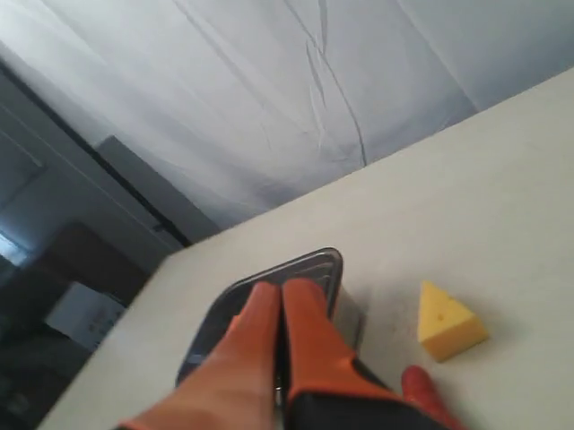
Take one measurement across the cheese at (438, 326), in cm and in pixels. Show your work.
Real size ≈ 4.8 cm
Opposite edges: (421, 344), (460, 304)
Size in pixels = √((460 - 421)² + (344 - 304)²) = 56 px
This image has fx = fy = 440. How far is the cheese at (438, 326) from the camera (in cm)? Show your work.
Distance = focal length × real size / size in pixels = 440 × 4.8 / 56 = 37.7 cm
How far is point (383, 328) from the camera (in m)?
0.459
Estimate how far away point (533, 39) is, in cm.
61.7
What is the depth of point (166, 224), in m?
1.279
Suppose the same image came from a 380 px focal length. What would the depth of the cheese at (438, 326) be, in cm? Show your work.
Distance = focal length × real size / size in pixels = 380 × 4.8 / 56 = 32.6 cm
